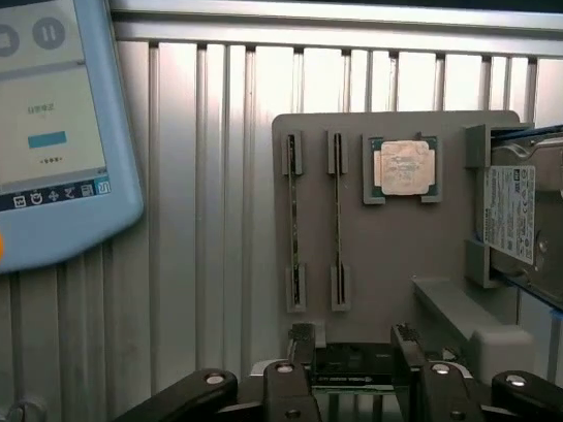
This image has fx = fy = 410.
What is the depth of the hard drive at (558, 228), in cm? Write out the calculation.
True size ≈ 10.2 cm
Edge pixels: (557, 308), (561, 130)
Size in the image = sqrt((561 - 557)^2 + (308 - 130)^2) = 178 px
Depth = focal length * true size / size in the image = 410 * 10.2 / 178 = 23.5 cm
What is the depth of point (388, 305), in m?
0.349
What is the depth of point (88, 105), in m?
0.303
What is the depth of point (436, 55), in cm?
34.4
